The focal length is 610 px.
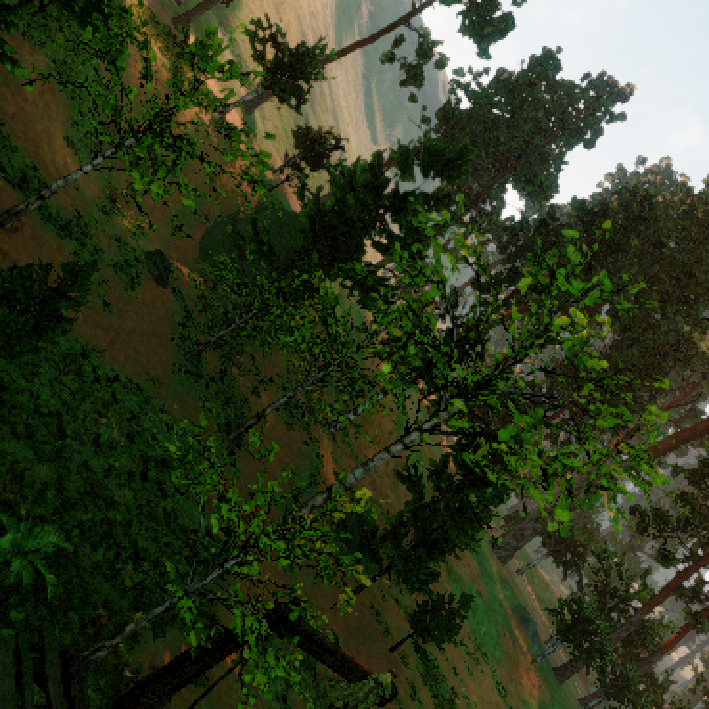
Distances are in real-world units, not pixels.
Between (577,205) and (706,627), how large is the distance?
3253 centimetres

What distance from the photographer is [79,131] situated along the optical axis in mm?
23370

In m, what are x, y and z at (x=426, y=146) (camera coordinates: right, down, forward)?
(3.30, -9.65, 26.78)

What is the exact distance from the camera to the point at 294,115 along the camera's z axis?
56.4 meters

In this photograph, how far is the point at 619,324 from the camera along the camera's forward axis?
5155cm

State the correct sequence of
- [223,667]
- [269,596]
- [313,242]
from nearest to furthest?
1. [223,667]
2. [269,596]
3. [313,242]

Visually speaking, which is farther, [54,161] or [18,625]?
[54,161]

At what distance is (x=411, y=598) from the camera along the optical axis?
31.1 m

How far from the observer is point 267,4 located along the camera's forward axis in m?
55.4

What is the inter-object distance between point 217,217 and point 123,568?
21.4 meters

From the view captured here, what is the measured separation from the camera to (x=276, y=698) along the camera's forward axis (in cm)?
1695

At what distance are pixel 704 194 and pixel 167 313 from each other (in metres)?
49.5

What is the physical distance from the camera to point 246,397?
25.9 meters

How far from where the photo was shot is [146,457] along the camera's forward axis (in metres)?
17.3

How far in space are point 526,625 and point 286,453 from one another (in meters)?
27.3

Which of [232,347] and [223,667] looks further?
[232,347]

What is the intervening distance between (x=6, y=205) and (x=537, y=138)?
1779 inches

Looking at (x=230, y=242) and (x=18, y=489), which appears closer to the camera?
(x=18, y=489)

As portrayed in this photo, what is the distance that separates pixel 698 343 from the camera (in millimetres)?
57863

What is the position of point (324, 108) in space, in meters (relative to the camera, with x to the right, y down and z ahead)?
(-3.40, -28.55, 66.89)

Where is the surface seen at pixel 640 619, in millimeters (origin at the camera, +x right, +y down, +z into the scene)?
(19605, 17498, 44263)

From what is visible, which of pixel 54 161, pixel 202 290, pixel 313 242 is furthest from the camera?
pixel 202 290

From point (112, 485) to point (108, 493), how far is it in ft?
1.76
